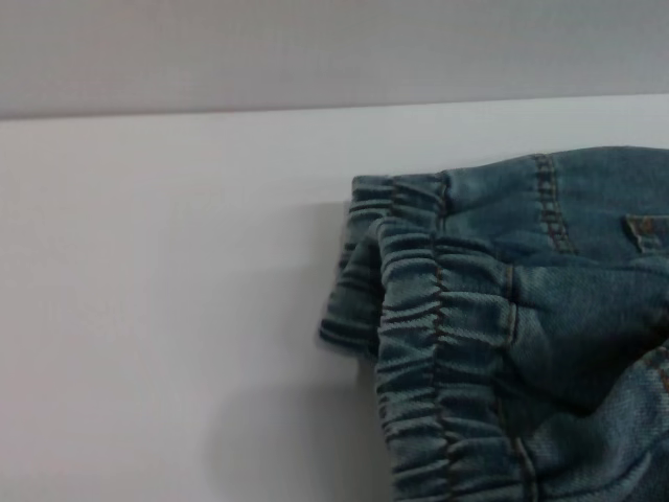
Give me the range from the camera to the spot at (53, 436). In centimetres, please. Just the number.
21.1
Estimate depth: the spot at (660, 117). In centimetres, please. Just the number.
33.1
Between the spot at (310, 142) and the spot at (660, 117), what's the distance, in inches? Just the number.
7.1
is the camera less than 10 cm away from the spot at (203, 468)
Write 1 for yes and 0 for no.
0
